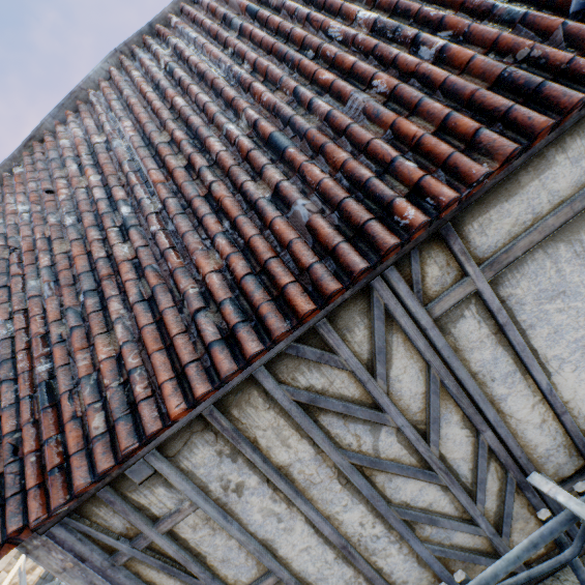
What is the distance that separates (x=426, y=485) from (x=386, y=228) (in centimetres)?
184

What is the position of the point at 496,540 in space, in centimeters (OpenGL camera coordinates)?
(152, -186, -247)

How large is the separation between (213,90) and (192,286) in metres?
1.96

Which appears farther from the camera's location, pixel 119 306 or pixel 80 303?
pixel 80 303

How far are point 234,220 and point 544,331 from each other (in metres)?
2.13

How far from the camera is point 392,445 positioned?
224cm

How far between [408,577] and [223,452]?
1.80 metres

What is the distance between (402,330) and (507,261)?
2.38ft

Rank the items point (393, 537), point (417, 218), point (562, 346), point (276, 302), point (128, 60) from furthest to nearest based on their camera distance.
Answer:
point (128, 60)
point (393, 537)
point (562, 346)
point (276, 302)
point (417, 218)

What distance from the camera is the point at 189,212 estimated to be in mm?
2503

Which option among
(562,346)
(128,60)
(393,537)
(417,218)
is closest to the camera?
(417,218)

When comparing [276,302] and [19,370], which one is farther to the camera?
[19,370]

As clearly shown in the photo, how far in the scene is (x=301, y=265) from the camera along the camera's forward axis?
1914 millimetres

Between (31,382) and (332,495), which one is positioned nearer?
(332,495)

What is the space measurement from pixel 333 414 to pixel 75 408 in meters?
1.72

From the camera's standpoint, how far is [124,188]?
2.98 metres

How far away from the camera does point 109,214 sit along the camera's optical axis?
2861 millimetres

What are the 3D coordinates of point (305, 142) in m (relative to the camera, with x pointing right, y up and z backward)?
(0.09, 1.03, -2.31)

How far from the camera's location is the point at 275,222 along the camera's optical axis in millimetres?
2076

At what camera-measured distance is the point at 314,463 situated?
2.21 metres

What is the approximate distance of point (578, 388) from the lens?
228cm

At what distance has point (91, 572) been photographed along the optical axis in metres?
2.22

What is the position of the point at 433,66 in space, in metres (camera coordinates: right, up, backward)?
(0.87, 1.39, -2.10)
